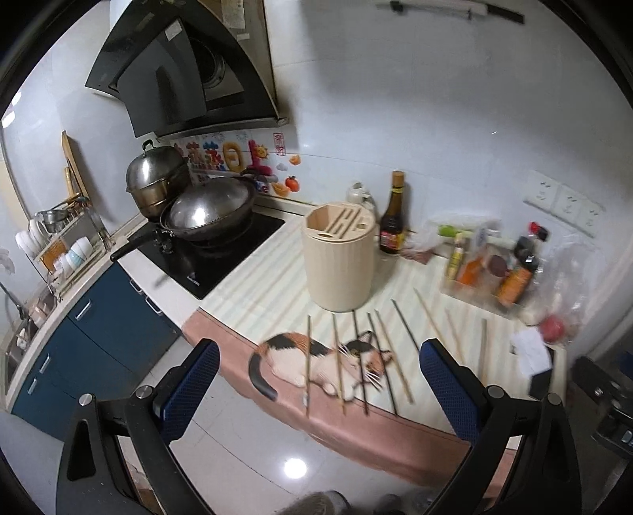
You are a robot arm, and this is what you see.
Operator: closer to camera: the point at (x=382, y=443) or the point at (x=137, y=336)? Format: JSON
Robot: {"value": "point at (x=382, y=443)"}
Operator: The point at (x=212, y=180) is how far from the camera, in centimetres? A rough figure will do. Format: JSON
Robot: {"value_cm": 72}
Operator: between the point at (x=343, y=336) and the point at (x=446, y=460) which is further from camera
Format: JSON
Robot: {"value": "point at (x=343, y=336)"}
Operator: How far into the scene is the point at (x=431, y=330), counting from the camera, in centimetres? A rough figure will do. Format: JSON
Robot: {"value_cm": 51}
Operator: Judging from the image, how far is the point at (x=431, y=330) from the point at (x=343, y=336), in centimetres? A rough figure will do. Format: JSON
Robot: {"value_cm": 21}
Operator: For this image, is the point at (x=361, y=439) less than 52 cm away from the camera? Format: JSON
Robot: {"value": true}
